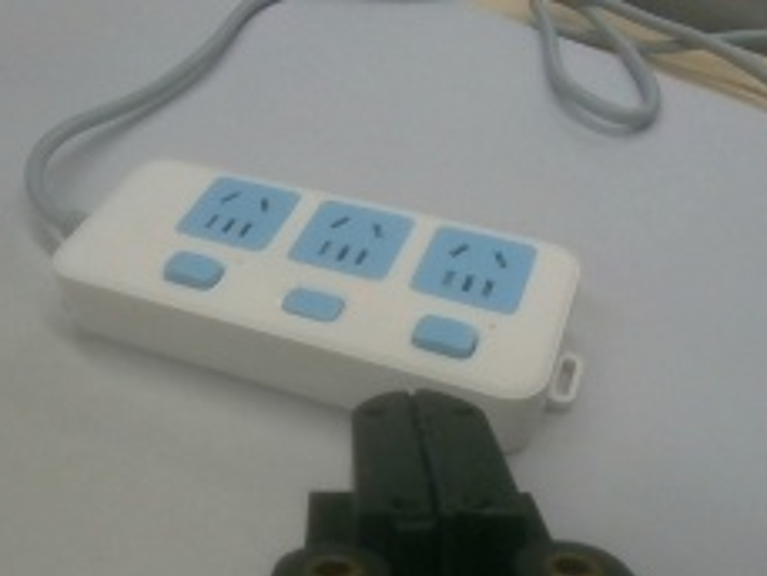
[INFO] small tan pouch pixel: Small tan pouch not found
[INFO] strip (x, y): (x=316, y=279)
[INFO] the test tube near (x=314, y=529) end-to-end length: Not in frame
